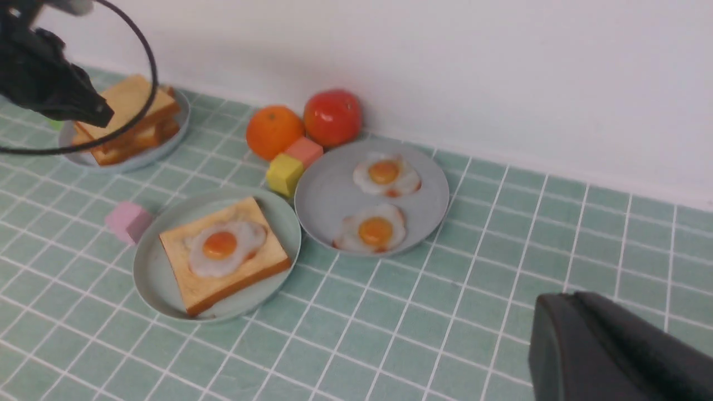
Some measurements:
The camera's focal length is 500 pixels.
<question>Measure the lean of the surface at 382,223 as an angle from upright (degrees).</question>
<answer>82 degrees.</answer>
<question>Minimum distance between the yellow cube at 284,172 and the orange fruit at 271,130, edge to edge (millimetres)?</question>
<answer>10mm.</answer>
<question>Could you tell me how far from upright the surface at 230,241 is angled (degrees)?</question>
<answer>83 degrees.</answer>
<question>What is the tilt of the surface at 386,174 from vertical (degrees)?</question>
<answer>83 degrees.</answer>
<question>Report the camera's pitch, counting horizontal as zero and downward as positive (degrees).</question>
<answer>47 degrees.</answer>
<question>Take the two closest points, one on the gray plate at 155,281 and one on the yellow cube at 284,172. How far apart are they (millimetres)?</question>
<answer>13mm.</answer>
